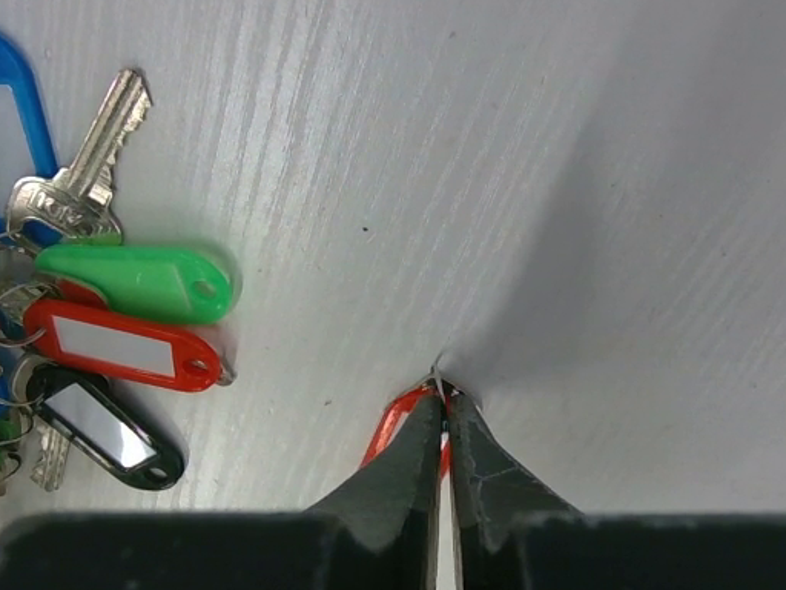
> What's the physical length of the green-tagged key at pixel (157, 283)?
3.8 centimeters
> Give me a length estimate for the red-tagged key at pixel (92, 340).
4.8 centimeters
> Let me know the depth of the silver key at pixel (72, 202).
13.9 centimeters
